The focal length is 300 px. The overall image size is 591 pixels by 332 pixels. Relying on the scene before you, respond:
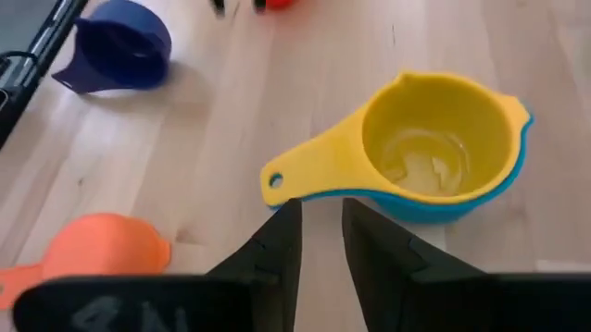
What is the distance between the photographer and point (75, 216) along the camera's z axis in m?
0.25

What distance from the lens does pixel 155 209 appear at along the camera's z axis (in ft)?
0.77

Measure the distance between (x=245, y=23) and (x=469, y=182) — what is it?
26.2 centimetres

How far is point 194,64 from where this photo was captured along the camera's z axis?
0.30 metres

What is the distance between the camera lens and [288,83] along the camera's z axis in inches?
10.51

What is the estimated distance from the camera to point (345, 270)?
18.8cm

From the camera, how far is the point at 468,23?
10.13 inches

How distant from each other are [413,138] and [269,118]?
0.381ft

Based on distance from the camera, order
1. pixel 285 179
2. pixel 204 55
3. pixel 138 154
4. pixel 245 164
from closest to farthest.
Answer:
pixel 285 179 → pixel 245 164 → pixel 138 154 → pixel 204 55

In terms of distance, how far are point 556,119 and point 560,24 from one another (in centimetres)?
9.3

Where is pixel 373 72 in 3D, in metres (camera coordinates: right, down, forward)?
(0.066, -0.079, 0.254)

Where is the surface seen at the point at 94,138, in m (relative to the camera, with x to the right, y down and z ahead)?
(-0.191, -0.026, 0.285)

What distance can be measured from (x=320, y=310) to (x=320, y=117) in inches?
5.56

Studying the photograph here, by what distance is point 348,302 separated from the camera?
0.587ft

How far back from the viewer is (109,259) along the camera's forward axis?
0.18 meters

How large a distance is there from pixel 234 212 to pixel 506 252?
0.17 meters

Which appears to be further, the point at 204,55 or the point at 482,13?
the point at 204,55

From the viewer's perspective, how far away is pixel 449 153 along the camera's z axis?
0.19m

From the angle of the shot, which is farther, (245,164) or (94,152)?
(94,152)

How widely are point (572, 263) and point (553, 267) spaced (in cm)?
1.0

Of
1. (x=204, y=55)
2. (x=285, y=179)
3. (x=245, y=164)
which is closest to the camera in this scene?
(x=285, y=179)

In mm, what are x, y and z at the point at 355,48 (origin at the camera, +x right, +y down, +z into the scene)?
(53, -105, 270)

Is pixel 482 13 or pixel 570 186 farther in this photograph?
pixel 482 13
